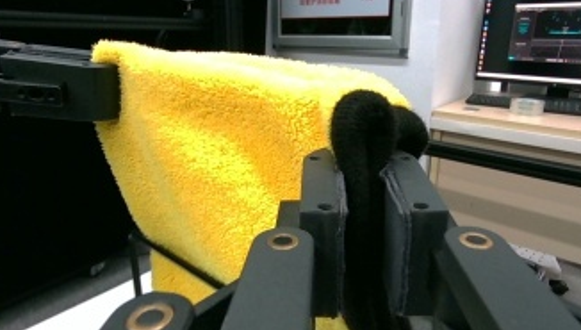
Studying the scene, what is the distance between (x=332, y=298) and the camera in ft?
0.258

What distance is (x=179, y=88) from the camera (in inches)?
6.22

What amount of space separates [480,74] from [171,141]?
167.9 cm

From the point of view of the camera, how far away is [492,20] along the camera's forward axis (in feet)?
4.834

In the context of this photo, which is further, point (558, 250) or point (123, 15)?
point (123, 15)

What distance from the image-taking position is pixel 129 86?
169 millimetres

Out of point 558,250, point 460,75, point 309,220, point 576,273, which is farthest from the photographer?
point 576,273

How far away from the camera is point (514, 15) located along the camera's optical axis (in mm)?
1417

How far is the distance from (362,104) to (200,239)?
11.2 centimetres

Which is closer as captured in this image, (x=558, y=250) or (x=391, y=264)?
(x=391, y=264)

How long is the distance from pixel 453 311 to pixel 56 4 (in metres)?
1.391

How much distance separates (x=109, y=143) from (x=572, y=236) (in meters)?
1.365

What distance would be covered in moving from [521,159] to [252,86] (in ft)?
3.003

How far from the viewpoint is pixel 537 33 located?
137.9cm

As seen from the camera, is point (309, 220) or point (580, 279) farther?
point (580, 279)

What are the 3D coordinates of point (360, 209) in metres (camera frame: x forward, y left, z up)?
(0.088, -0.016, -0.010)

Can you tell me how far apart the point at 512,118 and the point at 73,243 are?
1.687 m

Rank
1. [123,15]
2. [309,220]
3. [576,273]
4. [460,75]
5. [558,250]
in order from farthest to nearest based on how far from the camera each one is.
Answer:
1. [576,273]
2. [460,75]
3. [123,15]
4. [558,250]
5. [309,220]

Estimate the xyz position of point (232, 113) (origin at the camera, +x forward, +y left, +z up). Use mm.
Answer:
(147, 21, 19)

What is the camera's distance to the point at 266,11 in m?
1.500

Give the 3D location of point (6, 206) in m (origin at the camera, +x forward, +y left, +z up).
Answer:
(1.400, 0.961, -0.138)

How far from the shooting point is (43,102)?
0.160 meters

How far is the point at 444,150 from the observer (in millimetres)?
984
